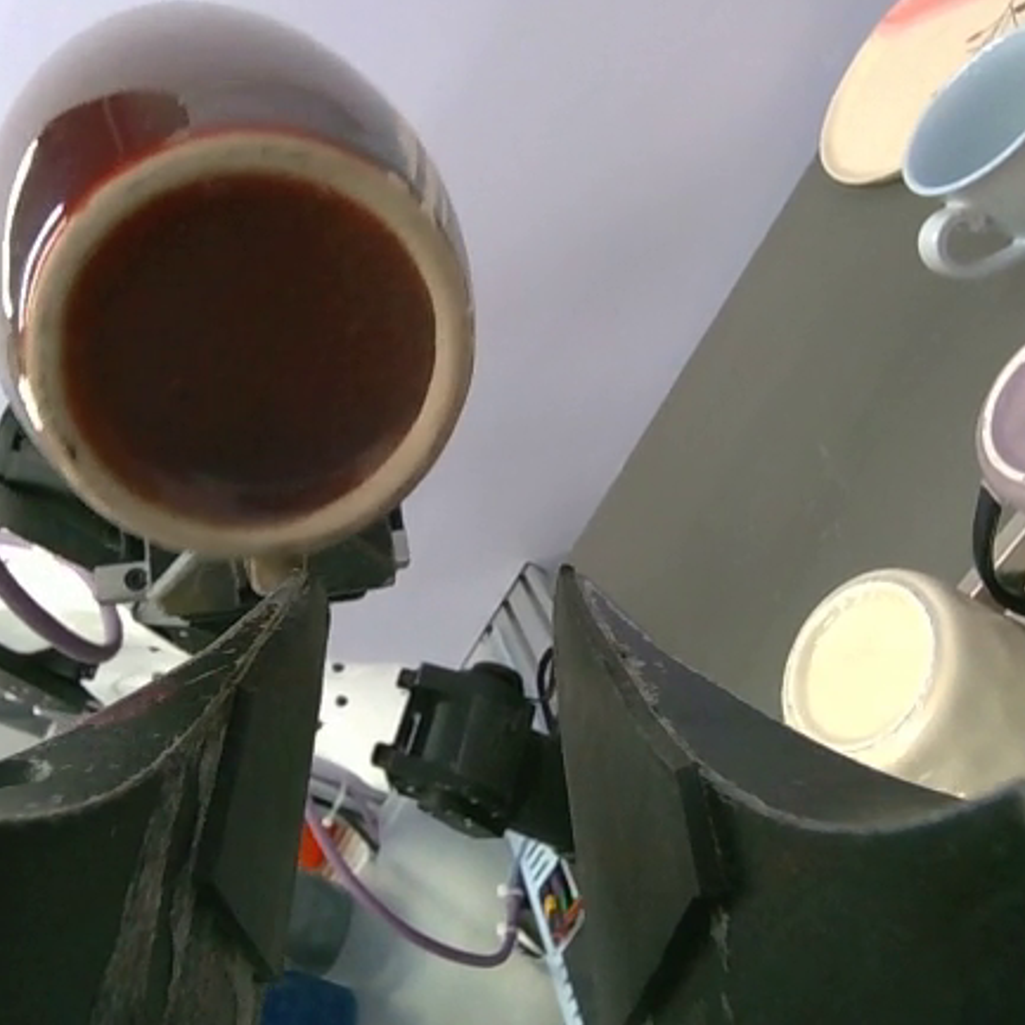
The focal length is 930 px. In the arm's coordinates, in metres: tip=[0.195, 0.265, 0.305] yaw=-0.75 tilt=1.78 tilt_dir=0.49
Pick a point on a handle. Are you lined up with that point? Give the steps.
Handle: at (955, 216)
Going straight down, the gripper lands: right of the image
Error right in the image ≈ 0.122 m (as if seen from straight overhead; perspective puts the point's pixel left of the landing spot)
Error up in the image ≈ 0.298 m
Image right, in the arm's axes = (cos(yaw), sin(yaw)) = (cos(-0.75), sin(-0.75)) = (0.732, -0.682)
Image up, in the arm's axes = (-sin(yaw), cos(yaw)) = (0.682, 0.732)
Move = error right * image right + error up * image up = 0.122 * (0.732, -0.682) + 0.298 * (0.682, 0.732) = (0.293, 0.135) m
Goal = tip + move = (0.195, 0.265) + (0.293, 0.135) = (0.488, 0.400) m
Distance to move = sqrt(0.293^2 + 0.135^2) = 0.323 m
Lined up (within 0.02 m)? 0.323 >= 0.02, so no
